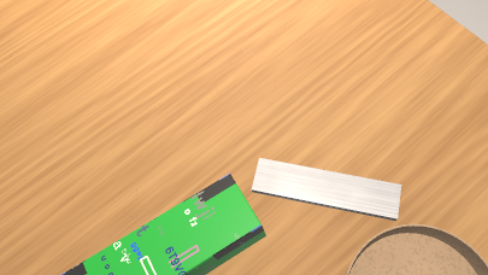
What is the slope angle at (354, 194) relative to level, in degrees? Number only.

0

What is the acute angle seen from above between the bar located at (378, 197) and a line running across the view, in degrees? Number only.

14

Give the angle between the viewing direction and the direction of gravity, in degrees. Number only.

24

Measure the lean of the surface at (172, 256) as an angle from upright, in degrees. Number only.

90

